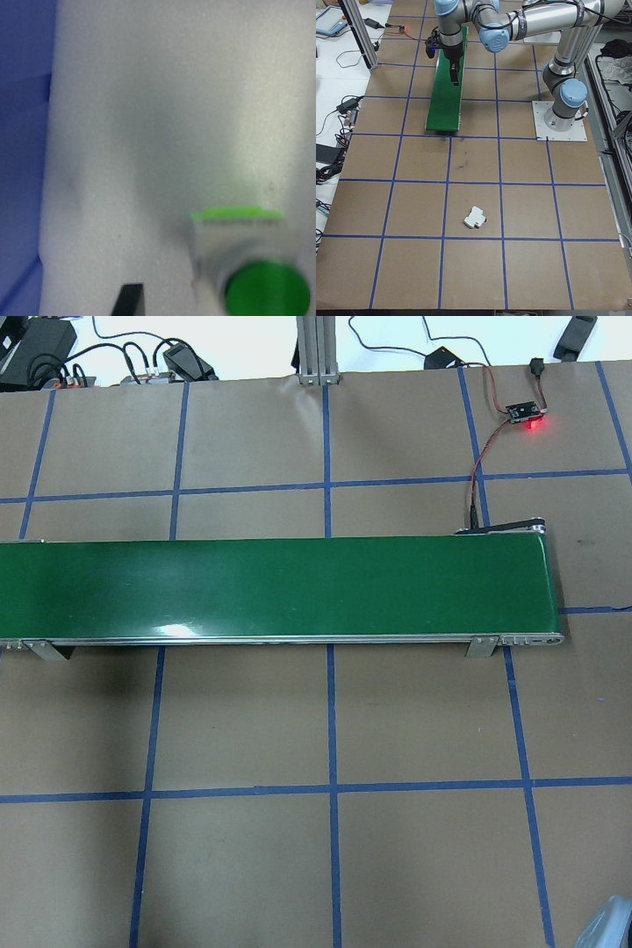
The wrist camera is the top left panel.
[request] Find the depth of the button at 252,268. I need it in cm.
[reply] Close to 16.3 centimetres.
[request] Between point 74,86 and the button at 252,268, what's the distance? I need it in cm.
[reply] That's roughly 11.1 centimetres.
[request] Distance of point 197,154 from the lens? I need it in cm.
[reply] 20.9 centimetres, roughly.
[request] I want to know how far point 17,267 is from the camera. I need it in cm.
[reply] That's 20.5 centimetres.
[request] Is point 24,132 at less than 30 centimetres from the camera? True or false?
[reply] true
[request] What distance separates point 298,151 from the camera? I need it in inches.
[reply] Depth: 8.0 inches.
